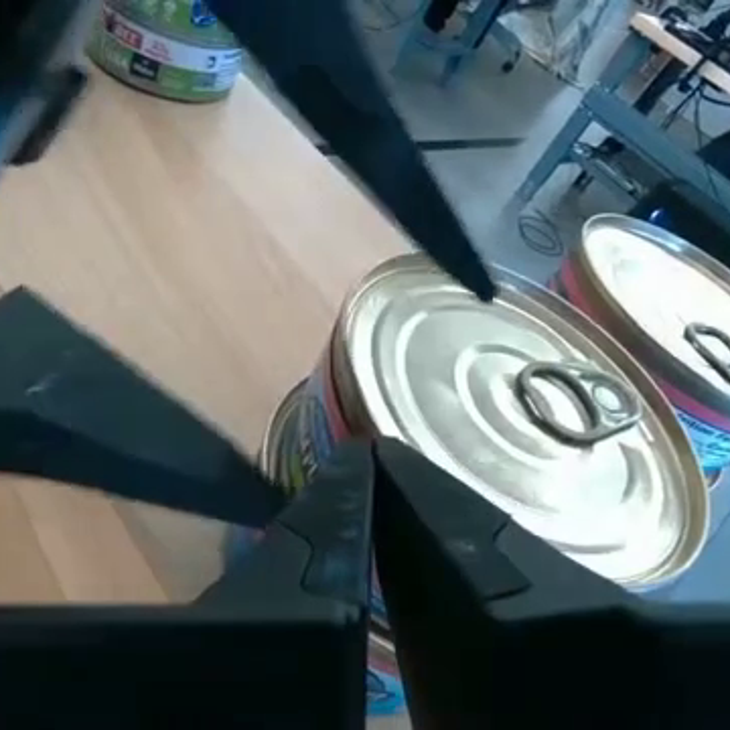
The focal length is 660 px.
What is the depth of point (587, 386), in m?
0.149
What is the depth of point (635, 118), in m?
2.514
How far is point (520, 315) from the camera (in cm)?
16.0
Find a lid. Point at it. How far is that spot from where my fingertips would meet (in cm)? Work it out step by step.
Where the fingertips would meet: pixel (358, 476), depth ≈ 10.9 cm
Lid: pixel (493, 384), depth ≈ 13.9 cm
Ahead = object depth − fingertip depth = 13.9 − 10.9 = 3.0 cm
Right of the fingertips ≈ 3.2 cm
Down from the fingertips ≈ -1.4 cm
Distance = √(ahead² + right² + down²) = √(3.0² + 3.2² + (-1.4)²) = 4.6 cm
